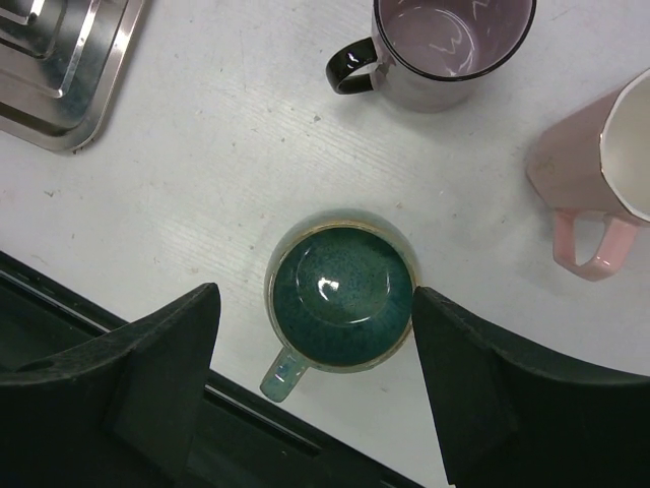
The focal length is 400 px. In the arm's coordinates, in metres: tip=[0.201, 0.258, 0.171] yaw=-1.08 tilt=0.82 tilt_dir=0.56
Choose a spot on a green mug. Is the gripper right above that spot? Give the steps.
Green mug: pixel (341, 275)
Spot straight below the gripper: (333, 256)
Offset right in the image ≈ 0.007 m
Offset up in the image ≈ -0.015 m
Image right, in the arm's axes = (cos(yaw), sin(yaw)) = (cos(-1.08), sin(-1.08)) = (0.471, -0.882)
Image up, in the arm's axes = (-sin(yaw), cos(yaw)) = (0.882, 0.471)
Move = offset right × image right + offset up × image up = 0.007 × (0.471, -0.882) + (-0.015) × (0.882, 0.471) = (-0.010, -0.013) m
Goal = tip + move = (0.201, 0.258) + (-0.010, -0.013) = (0.191, 0.245) m
Distance to move = √((-0.010)² + (-0.013)²) = 0.016 m
Lined up (within 0.02 m)? 0.016 < 0.02, so yes
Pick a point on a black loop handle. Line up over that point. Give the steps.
Black loop handle: pixel (355, 56)
Spot straight below the gripper: (333, 256)
Offset right in the image ≈ 0.015 m
Offset up in the image ≈ 0.124 m
Image right, in the arm's axes = (cos(yaw), sin(yaw)) = (cos(-1.08), sin(-1.08)) = (0.471, -0.882)
Image up, in the arm's axes = (-sin(yaw), cos(yaw)) = (0.882, 0.471)
Move = offset right × image right + offset up × image up = 0.015 × (0.471, -0.882) + 0.124 × (0.882, 0.471) = (0.116, 0.045) m
Goal = tip + move = (0.201, 0.258) + (0.116, 0.045) = (0.317, 0.303) m
Distance to move = √(0.116² + 0.045²) = 0.124 m
Lined up to begin with (within 0.02 m)? 0.124 ≥ 0.02, so no
